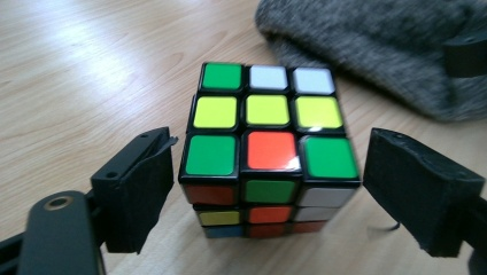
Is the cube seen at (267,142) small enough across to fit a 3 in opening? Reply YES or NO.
YES
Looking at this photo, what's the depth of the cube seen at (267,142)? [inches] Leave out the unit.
3.0
